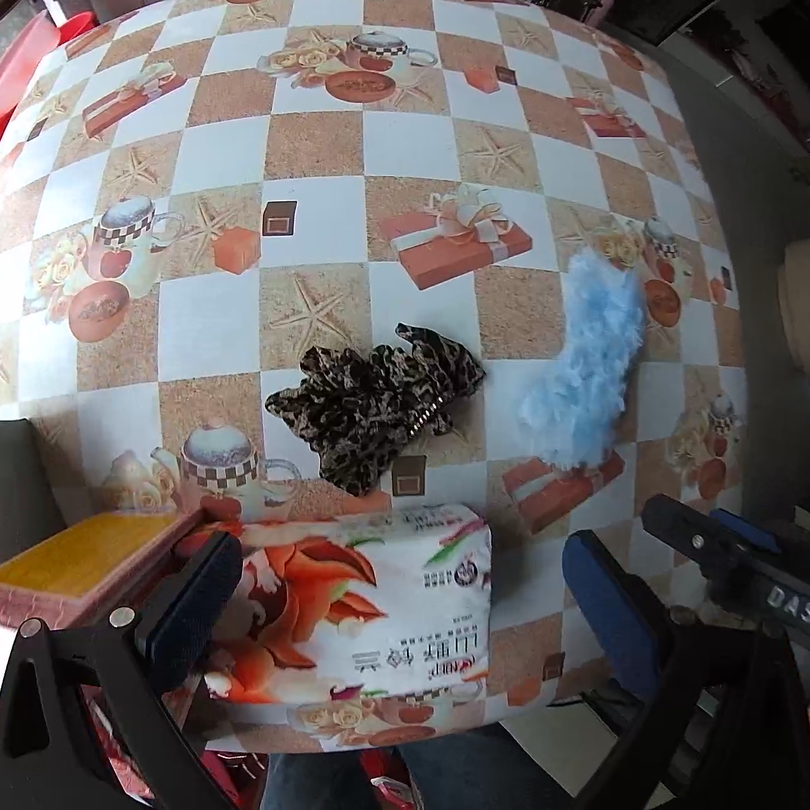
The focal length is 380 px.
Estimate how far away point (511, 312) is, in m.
0.23
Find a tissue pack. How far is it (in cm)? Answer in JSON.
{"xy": [374, 599], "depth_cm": 15.5}
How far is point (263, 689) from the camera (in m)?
0.15
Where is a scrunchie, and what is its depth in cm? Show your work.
Location: (371, 409)
Opposite edges: (309, 448), (446, 337)
Size in pixels = √((446 − 309)² + (448 − 337)²) = 176 px
True size ≈ 9.3 cm
Depth = focal length × true size ÷ size in pixels = 380 × 9.3 ÷ 176 = 20.1 cm
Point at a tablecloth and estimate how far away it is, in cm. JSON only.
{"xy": [387, 156], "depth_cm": 20.6}
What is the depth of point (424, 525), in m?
0.18
